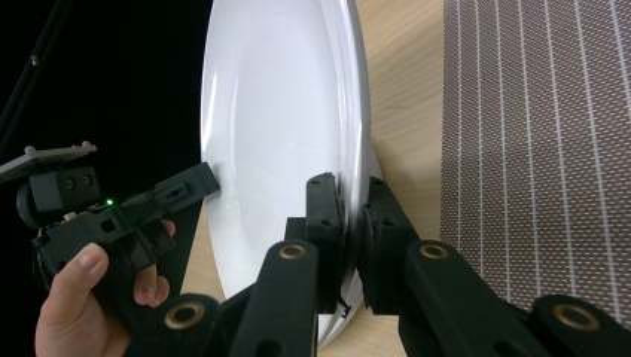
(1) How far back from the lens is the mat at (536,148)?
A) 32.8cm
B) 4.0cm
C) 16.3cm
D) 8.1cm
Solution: C
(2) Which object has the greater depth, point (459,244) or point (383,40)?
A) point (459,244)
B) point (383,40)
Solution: B
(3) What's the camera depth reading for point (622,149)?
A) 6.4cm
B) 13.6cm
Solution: B
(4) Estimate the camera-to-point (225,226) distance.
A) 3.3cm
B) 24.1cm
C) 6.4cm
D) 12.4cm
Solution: B
